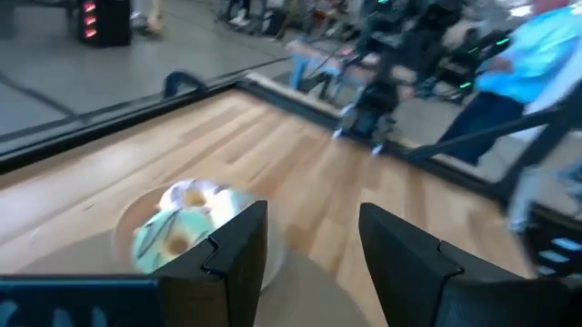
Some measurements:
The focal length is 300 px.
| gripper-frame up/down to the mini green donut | down: 10.4 cm |
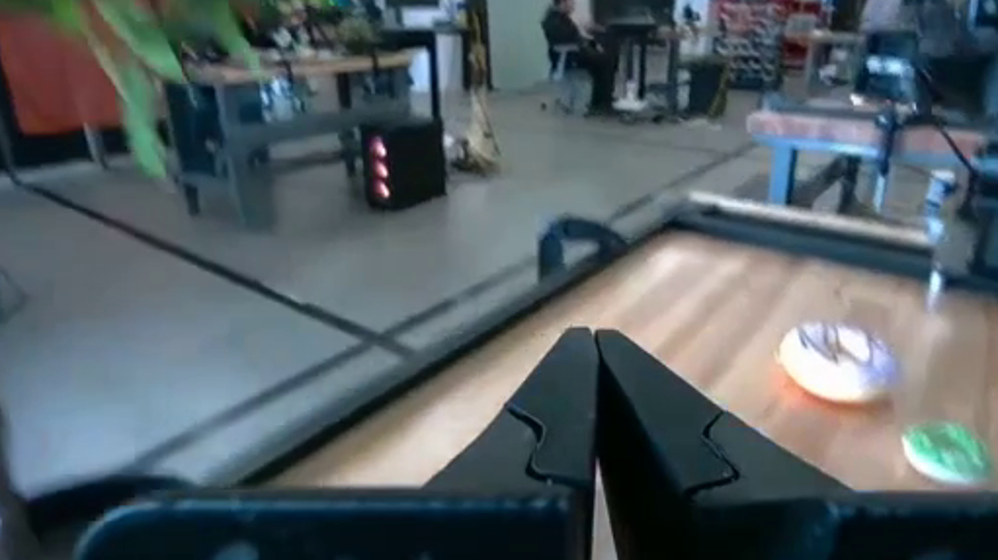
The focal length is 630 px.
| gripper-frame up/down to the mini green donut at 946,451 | down: 20.2 cm |
